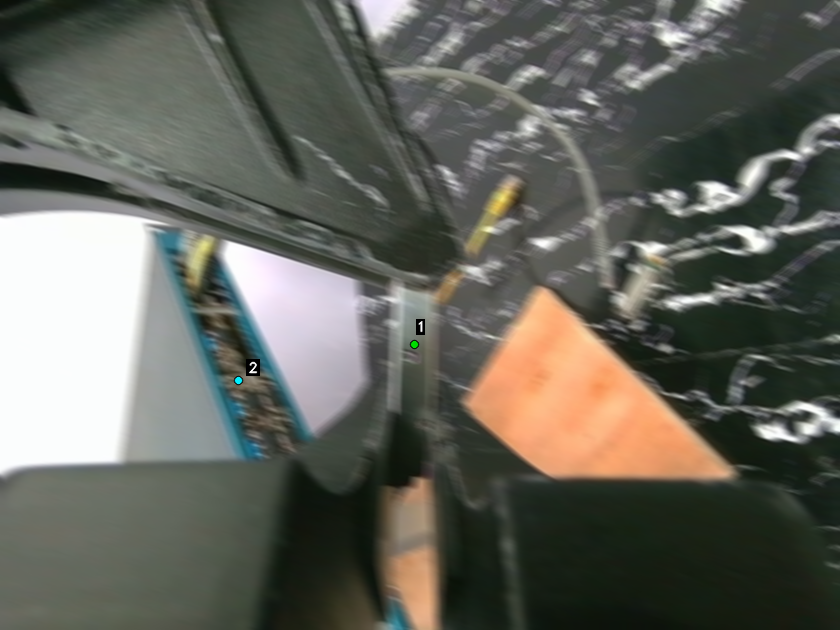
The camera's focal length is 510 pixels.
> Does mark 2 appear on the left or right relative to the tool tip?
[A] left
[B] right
A
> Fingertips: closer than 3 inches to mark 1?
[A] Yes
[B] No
A
